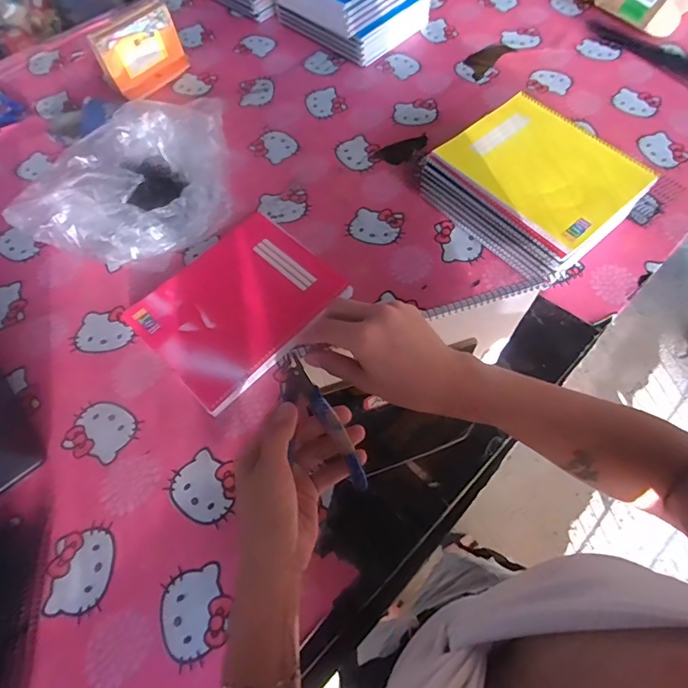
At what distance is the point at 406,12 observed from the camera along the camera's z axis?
936mm

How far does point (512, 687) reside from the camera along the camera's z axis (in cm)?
26.3

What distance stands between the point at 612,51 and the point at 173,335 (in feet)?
3.336

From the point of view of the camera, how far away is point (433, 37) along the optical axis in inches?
38.25

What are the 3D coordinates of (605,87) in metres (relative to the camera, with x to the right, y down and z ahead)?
(0.511, -0.502, 0.867)

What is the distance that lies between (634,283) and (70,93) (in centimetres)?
110.7

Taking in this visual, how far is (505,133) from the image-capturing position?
0.690m

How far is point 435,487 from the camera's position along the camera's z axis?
1.859 feet

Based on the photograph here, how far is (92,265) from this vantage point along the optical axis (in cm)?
73.7

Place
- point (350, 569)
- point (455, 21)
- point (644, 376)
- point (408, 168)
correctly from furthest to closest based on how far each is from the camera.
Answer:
1. point (644, 376)
2. point (455, 21)
3. point (408, 168)
4. point (350, 569)

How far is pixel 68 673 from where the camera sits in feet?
1.686

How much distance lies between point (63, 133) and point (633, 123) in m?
1.045

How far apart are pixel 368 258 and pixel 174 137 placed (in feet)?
1.226

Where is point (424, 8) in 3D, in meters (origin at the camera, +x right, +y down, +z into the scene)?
(0.175, -0.724, 0.961)

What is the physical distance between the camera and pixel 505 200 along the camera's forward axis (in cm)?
63.4

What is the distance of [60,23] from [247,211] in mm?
1899

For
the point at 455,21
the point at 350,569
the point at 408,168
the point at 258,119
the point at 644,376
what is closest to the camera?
the point at 350,569

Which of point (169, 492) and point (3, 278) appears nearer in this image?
point (169, 492)

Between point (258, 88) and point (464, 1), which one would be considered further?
point (464, 1)

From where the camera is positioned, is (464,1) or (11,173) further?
(464,1)

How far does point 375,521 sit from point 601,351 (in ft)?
4.578

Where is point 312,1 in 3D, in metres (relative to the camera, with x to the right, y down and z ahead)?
(-0.060, -0.667, 0.874)

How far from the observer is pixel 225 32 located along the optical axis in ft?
3.329
